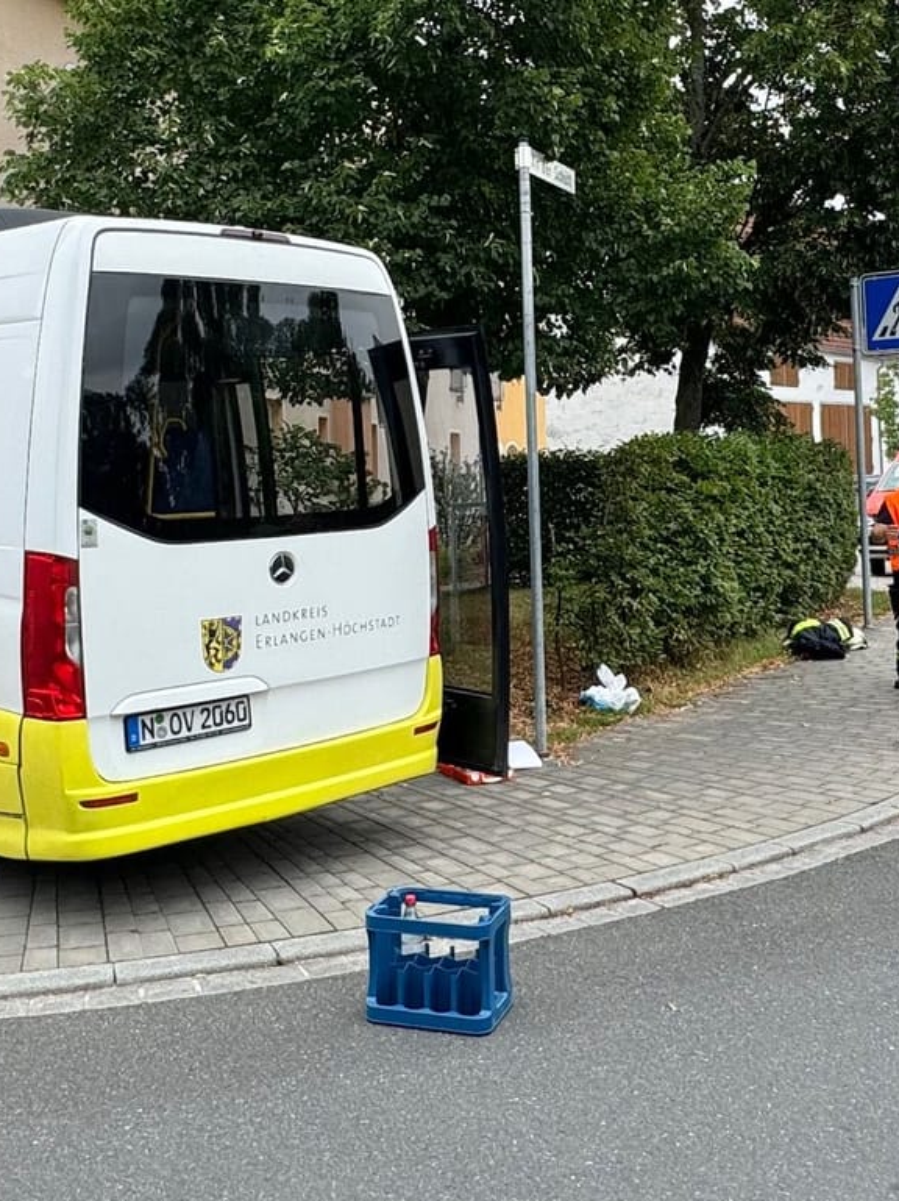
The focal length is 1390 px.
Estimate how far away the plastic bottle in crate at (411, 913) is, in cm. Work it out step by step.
Edges: (410, 891), (410, 955)
Physical span ~ 21.0 cm
Span in pixels = 955 - 891 = 64 px
Distance from the camera = focal length * physical span / span in pixels = 1390 * 21.0 / 64 = 456.1 cm
